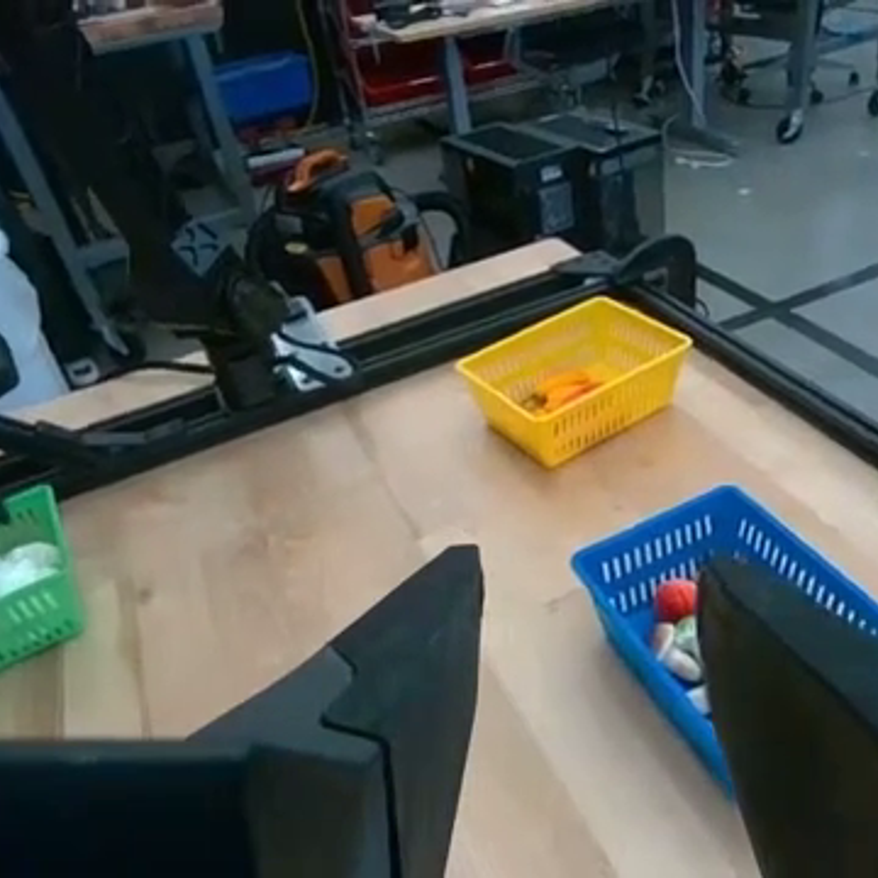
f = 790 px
the yellow basket at (x=601, y=340) is the destination; in depth from the camera, the blue basket at (x=720, y=523) goes farther
The answer for where the blue basket at (x=720, y=523) is vertically in the image relative to the yellow basket at (x=601, y=340) is down.
